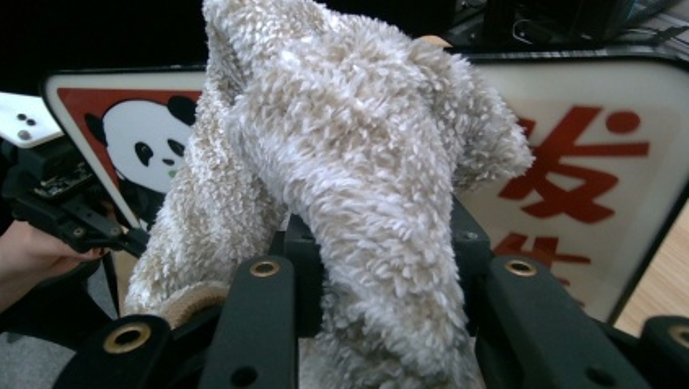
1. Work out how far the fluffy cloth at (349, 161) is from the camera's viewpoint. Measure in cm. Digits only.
7.6
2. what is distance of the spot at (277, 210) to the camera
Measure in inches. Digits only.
4.0
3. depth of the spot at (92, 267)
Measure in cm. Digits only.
43.0
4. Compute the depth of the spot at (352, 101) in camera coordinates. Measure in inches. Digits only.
3.1
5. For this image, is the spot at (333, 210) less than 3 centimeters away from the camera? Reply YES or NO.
NO
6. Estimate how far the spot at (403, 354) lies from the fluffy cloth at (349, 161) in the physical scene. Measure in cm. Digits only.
4.0
